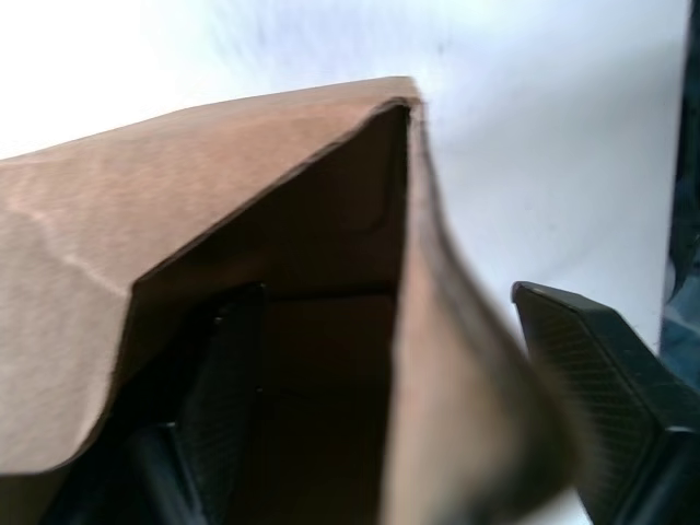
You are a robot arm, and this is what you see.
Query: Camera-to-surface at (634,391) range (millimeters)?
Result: 61 mm
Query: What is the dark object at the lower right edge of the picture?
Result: It is a black gripper finger with a ribbed inner surface.
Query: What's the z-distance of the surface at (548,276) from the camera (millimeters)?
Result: 179 mm
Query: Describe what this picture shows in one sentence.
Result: A close-up of an open brown cardboard box on a white surface, with one black gripper finger inside it and the other outside.
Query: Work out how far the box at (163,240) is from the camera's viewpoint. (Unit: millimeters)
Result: 57 mm
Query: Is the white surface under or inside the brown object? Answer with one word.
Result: Under
